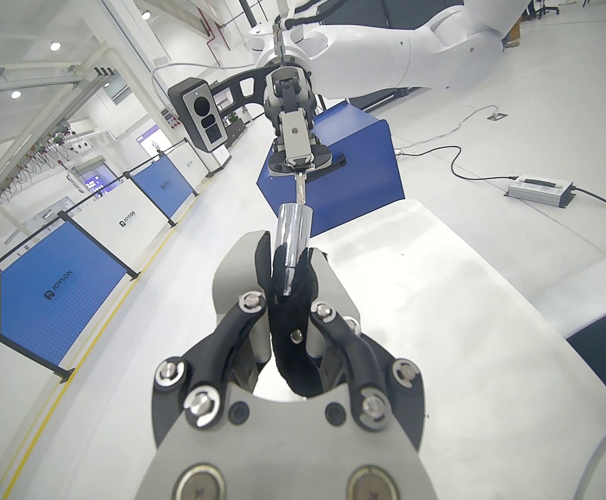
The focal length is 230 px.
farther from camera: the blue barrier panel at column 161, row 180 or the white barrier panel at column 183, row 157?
the white barrier panel
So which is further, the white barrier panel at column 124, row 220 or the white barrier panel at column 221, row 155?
the white barrier panel at column 221, row 155
